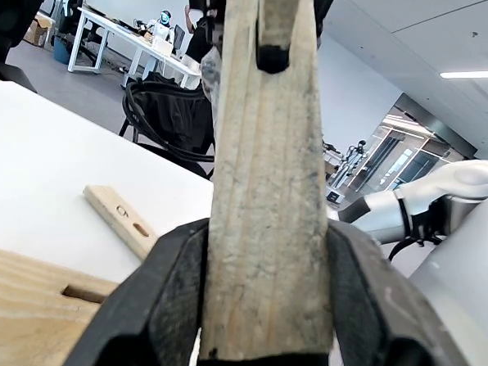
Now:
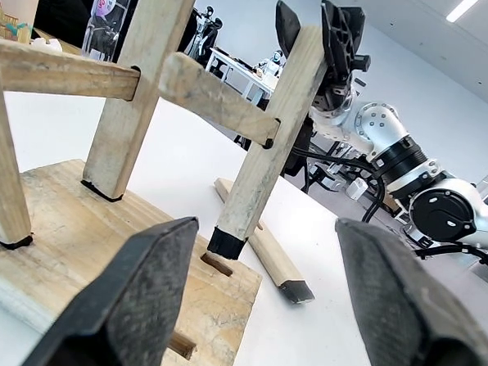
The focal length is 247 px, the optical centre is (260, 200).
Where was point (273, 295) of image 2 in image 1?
hidden
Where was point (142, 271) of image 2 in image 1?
on the gripper
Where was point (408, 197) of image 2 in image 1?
moved
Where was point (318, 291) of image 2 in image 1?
hidden
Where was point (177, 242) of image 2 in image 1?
on the gripper
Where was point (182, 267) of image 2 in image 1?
on the gripper
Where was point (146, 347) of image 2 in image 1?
on the gripper
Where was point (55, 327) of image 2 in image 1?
on the gripper
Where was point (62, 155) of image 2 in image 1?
out of view
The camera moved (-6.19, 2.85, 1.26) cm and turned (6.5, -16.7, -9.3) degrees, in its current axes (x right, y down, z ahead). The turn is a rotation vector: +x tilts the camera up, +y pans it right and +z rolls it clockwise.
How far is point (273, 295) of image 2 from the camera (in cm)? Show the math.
Match in image 1: hidden, so can't triangulate
Estimated depth ≈ 30.7 cm
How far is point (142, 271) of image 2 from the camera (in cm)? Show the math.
Match in image 1: it moves with the camera, so can't triangulate
Estimated depth ≈ 6.0 cm
